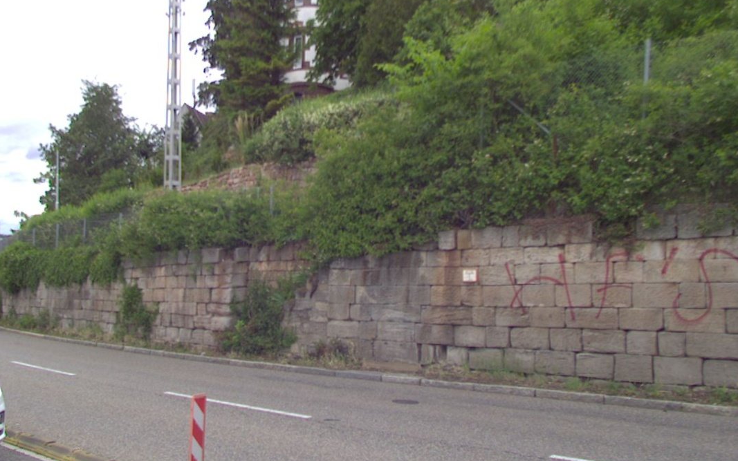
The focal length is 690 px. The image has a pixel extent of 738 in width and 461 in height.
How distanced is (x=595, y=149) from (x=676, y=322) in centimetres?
243

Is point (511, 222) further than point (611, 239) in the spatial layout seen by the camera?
Yes

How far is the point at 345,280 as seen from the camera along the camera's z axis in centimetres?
1240

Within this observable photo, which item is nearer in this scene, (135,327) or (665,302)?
(665,302)

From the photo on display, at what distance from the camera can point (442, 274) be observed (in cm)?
1118

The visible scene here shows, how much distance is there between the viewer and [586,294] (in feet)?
32.5

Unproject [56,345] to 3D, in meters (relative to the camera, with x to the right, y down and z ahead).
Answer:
(-8.83, 3.15, 18.36)

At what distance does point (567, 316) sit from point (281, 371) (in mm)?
5048

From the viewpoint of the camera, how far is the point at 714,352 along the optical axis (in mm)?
9082

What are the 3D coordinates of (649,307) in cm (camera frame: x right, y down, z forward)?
(353, 97, 947)

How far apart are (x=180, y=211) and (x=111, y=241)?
2856 mm

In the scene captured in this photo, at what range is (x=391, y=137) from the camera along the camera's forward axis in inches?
473

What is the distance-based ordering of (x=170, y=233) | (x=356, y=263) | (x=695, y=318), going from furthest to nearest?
(x=170, y=233)
(x=356, y=263)
(x=695, y=318)

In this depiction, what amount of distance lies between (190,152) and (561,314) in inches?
1527

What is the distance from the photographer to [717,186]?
9.48 meters

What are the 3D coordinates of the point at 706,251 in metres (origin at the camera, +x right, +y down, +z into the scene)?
(4.08, 0.27, 9.21)

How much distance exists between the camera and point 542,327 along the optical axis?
1019 centimetres

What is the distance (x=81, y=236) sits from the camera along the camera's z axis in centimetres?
2060

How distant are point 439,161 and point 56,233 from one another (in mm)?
17133

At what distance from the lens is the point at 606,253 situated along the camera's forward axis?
983 cm

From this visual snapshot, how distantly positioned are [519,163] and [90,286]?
13.6 m

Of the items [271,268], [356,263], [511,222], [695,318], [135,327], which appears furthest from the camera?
[135,327]

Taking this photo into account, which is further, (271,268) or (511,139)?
(271,268)
